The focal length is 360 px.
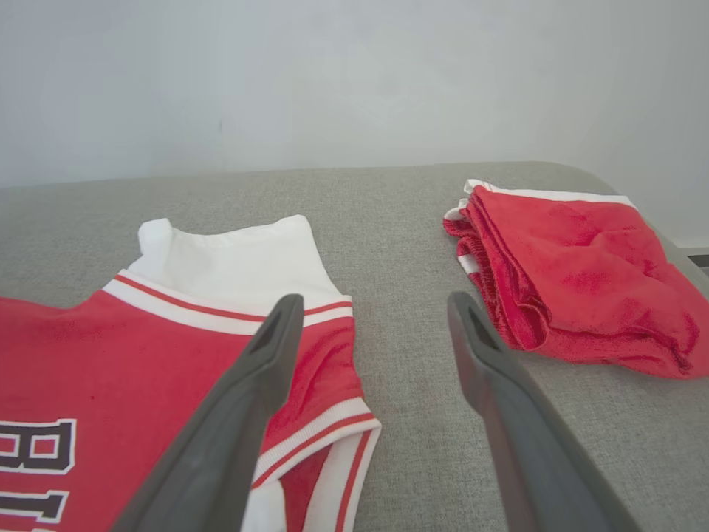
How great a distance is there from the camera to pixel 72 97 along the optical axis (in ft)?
1.615

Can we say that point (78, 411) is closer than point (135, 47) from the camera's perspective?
Yes

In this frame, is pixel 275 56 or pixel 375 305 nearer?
pixel 375 305

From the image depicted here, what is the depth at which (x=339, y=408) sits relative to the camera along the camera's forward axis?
0.177 meters

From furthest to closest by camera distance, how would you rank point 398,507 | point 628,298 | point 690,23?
1. point 690,23
2. point 628,298
3. point 398,507

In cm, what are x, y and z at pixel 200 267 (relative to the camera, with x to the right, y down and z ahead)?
(-10.7, 0.1, 26.5)

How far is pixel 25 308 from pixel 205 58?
365mm

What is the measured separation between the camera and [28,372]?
0.204 m

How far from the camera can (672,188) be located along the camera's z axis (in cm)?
58.5

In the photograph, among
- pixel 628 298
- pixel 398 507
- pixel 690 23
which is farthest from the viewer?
pixel 690 23

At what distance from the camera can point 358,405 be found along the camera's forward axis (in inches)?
7.00

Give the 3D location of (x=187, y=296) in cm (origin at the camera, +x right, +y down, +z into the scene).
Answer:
(-10.1, 1.9, 23.0)

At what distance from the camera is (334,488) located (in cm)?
16.1

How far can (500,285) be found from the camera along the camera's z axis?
206 millimetres

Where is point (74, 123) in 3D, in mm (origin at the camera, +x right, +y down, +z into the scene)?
(-365, -186, 511)

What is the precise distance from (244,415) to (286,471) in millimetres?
109

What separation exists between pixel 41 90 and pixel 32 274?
0.344 metres

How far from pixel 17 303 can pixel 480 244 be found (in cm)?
29.7

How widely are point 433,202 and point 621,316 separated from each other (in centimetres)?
18.9

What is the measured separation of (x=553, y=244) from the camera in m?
0.228

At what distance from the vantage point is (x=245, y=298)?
0.777 ft

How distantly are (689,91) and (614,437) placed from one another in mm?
583
